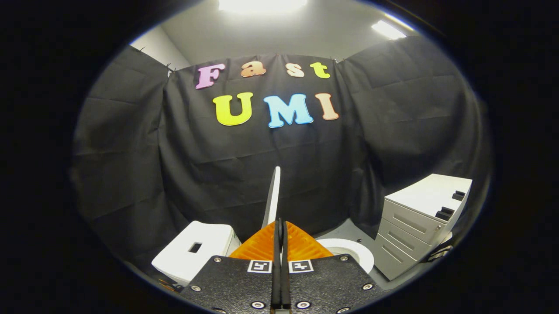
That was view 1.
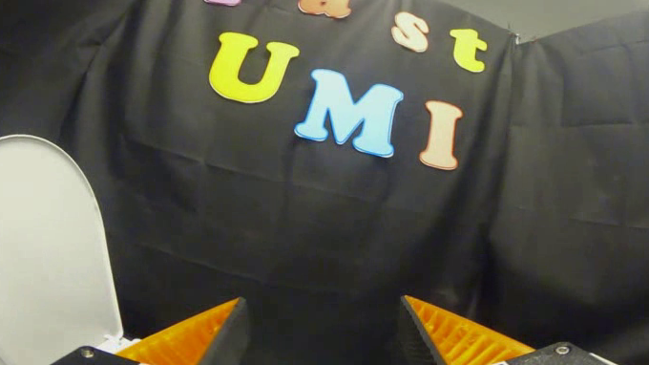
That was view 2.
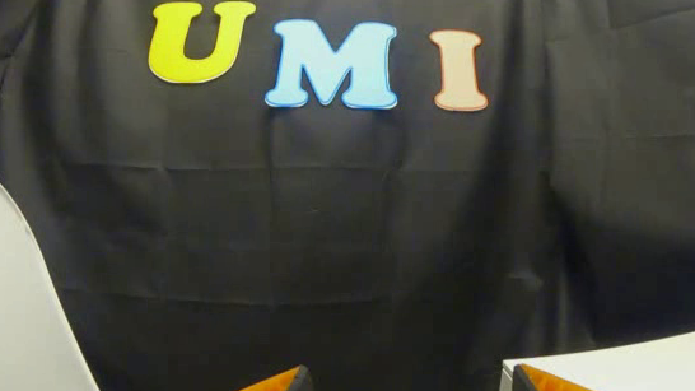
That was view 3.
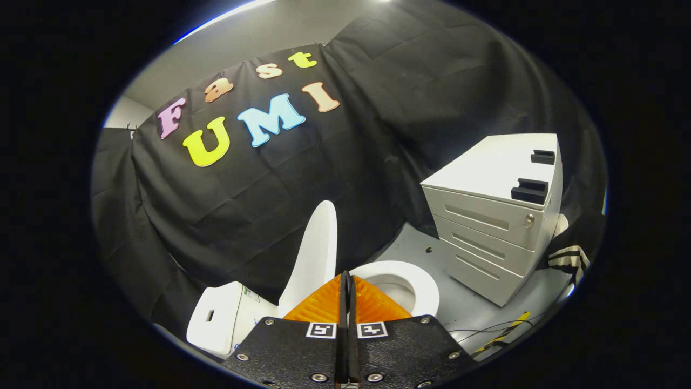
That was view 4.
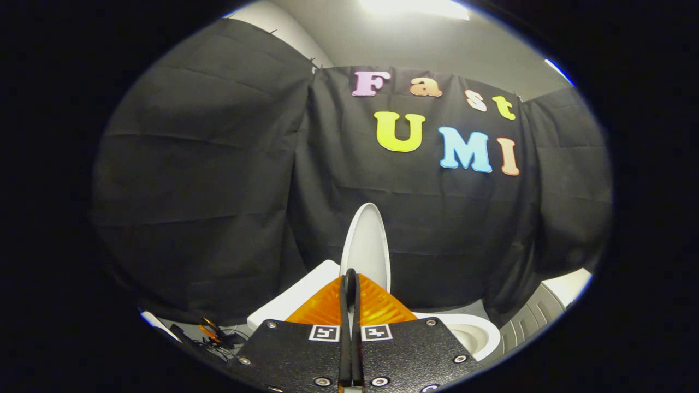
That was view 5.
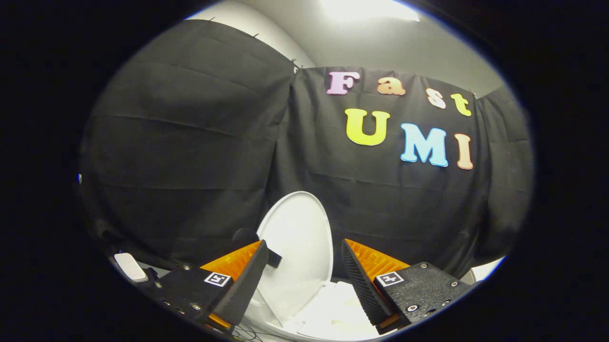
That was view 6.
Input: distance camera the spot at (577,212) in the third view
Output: Maybe 98.0 cm.
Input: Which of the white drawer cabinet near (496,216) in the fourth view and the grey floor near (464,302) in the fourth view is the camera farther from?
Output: The grey floor.
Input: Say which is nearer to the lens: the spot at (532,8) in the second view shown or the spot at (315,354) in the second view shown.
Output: The nearer one is the spot at (315,354) in the second view shown.
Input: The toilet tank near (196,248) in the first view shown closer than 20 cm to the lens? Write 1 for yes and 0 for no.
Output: 0
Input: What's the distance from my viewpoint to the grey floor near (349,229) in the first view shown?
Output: I'd estimate 110.2 cm.
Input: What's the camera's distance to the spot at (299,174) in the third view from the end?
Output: The depth is 95.0 cm.
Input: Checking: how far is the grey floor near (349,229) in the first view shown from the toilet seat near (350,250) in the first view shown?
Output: About 87.8 cm, straight-line.
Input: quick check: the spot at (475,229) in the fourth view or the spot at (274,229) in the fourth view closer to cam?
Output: I'd say the spot at (475,229) in the fourth view.
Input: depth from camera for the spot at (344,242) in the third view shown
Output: 105.5 cm.
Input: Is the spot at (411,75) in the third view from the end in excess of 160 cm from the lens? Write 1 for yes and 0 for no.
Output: 0
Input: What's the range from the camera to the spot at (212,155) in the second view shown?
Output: 101.3 cm from the camera.
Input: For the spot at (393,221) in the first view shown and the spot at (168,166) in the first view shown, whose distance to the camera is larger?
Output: Probably the spot at (168,166) in the first view shown.
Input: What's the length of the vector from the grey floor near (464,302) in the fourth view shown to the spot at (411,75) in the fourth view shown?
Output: Estimated: 133.9 cm.
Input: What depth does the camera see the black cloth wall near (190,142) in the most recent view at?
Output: Around 56.4 cm.
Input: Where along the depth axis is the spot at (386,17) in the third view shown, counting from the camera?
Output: I'd estimate 113.2 cm.
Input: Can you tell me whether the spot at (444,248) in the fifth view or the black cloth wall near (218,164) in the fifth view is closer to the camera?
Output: The black cloth wall near (218,164) in the fifth view is closer to the camera.
